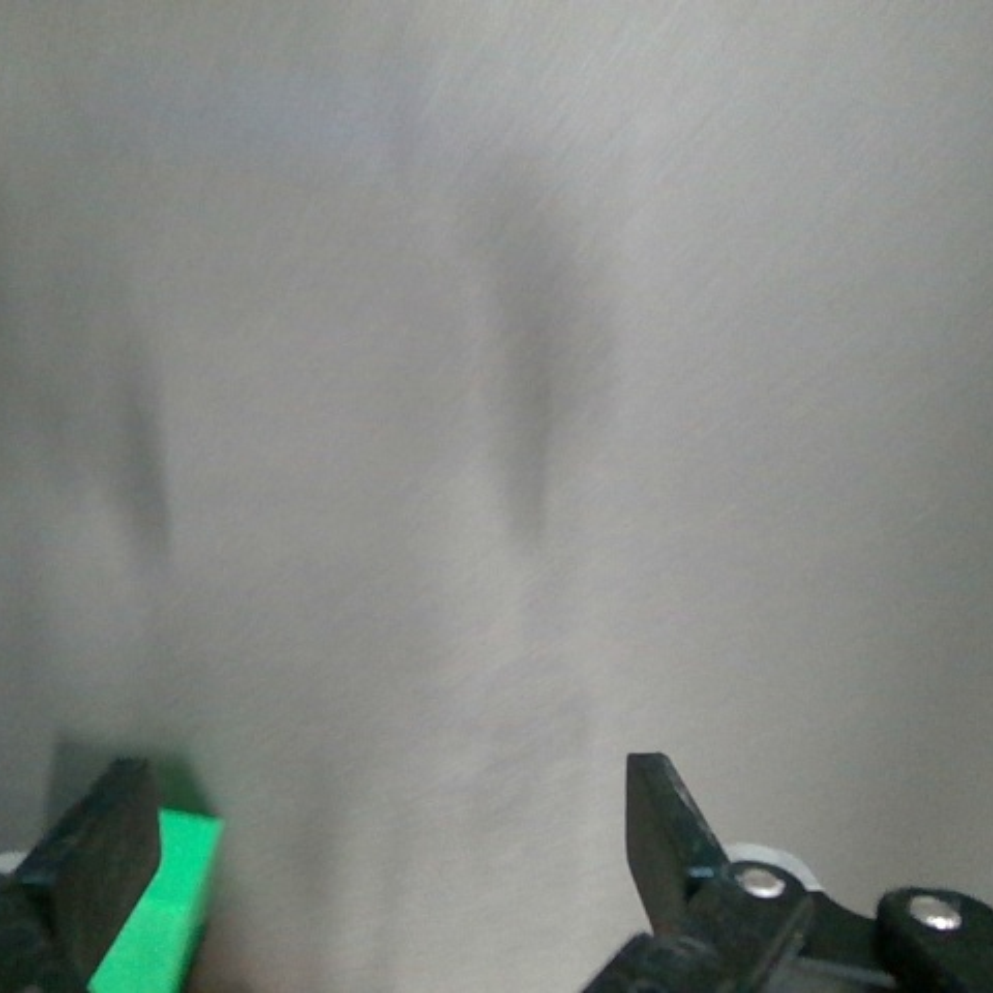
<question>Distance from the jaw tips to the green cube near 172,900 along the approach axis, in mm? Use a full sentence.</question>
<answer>Only counting the approach direction, the green cube near 172,900 is forward of the fingertip plane by 21 mm.</answer>
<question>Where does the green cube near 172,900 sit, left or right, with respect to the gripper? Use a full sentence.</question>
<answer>For alignment with the green cube near 172,900, the direction of travel is left.</answer>
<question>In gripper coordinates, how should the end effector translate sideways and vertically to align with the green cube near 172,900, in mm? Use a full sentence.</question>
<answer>Aligning the claw with the green cube near 172,900 in gripper coordinates takes 54 mm left and 33 mm down.</answer>
